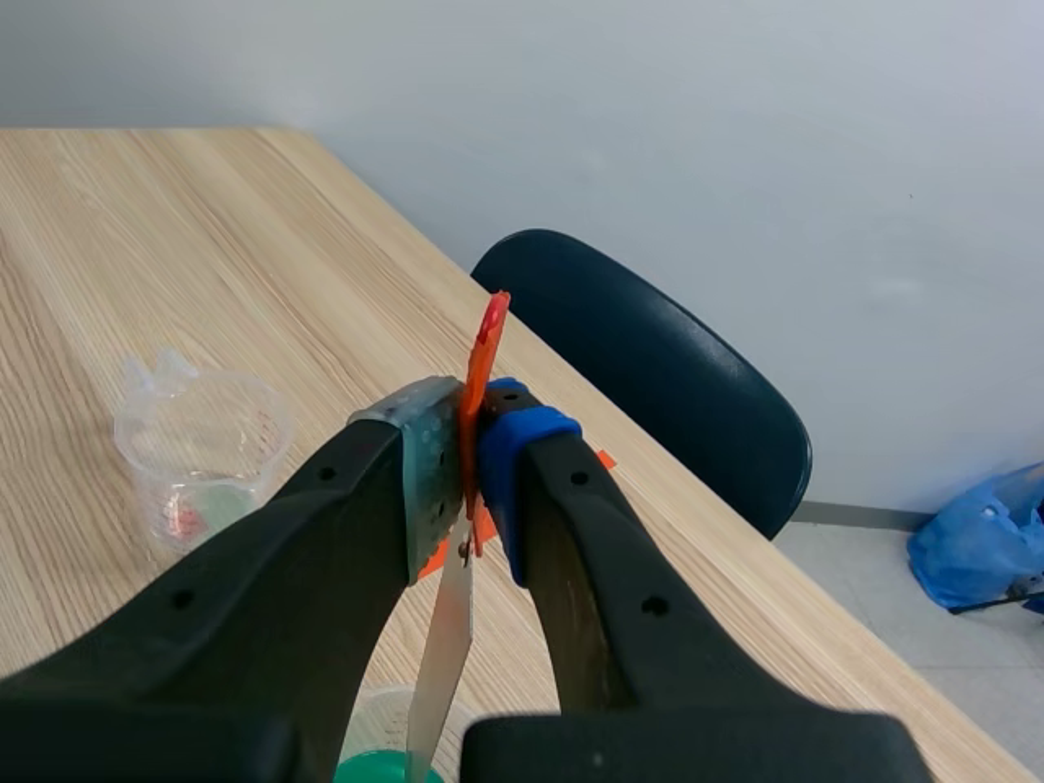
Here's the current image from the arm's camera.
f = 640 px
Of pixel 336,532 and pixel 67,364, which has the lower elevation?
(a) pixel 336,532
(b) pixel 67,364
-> (b) pixel 67,364
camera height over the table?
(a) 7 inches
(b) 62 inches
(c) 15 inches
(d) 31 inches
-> (c) 15 inches
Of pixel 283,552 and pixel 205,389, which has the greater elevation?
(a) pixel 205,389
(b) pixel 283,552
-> (b) pixel 283,552
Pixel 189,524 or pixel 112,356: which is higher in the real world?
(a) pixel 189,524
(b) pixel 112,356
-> (a) pixel 189,524
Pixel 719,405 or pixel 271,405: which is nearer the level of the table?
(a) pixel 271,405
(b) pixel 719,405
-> (b) pixel 719,405
